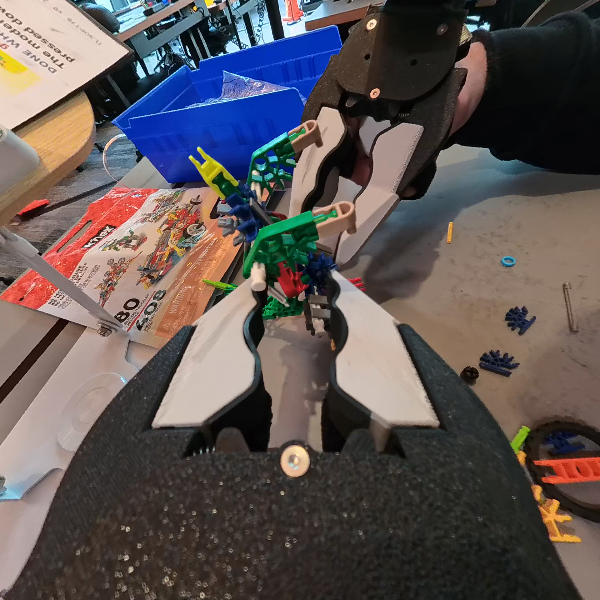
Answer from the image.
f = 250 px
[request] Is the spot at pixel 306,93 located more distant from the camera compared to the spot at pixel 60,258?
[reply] Yes.
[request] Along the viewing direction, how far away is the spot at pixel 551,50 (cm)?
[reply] 18.2 centimetres.
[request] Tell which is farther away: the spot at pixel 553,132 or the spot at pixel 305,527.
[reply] The spot at pixel 553,132.
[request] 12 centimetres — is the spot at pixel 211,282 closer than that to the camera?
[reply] No.
